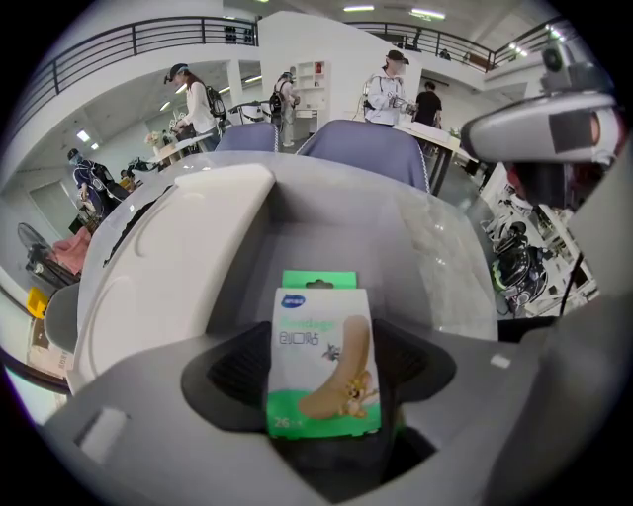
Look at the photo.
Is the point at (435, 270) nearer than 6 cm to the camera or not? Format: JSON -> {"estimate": false}
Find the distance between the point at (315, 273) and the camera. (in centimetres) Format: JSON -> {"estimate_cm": 13.6}
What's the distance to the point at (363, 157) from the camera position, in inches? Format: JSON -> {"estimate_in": 13.9}
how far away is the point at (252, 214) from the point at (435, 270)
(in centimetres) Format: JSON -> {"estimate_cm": 19.7}
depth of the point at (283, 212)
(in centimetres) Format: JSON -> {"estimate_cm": 17.0}
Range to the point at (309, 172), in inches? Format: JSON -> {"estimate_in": 11.5}
